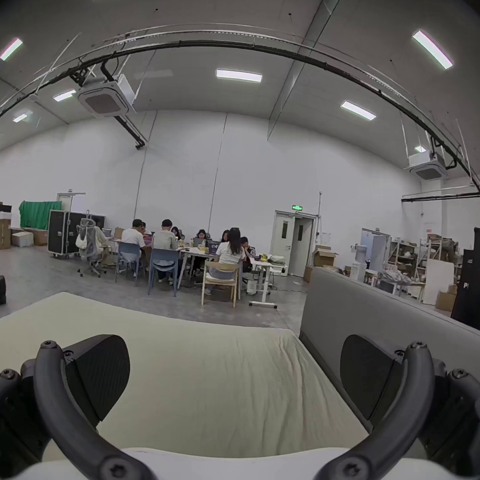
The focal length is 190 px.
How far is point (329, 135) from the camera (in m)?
5.950
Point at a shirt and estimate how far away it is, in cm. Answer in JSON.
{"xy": [226, 257], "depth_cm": 290.0}
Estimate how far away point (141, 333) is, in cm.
100.1
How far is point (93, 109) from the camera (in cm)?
231.1
